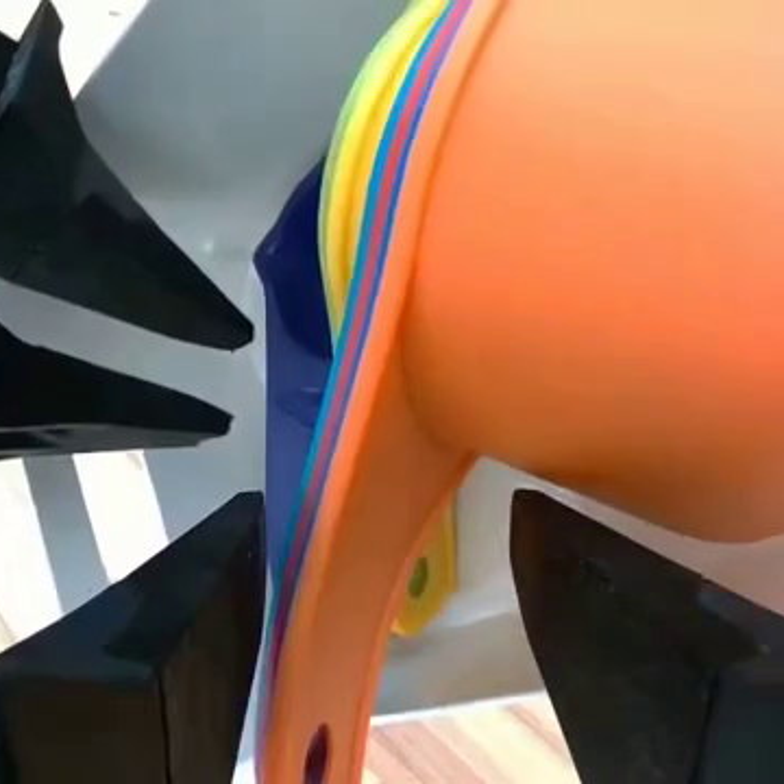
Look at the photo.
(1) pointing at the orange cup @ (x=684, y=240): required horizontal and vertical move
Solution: 0.026 metres to the right and 0.045 metres up
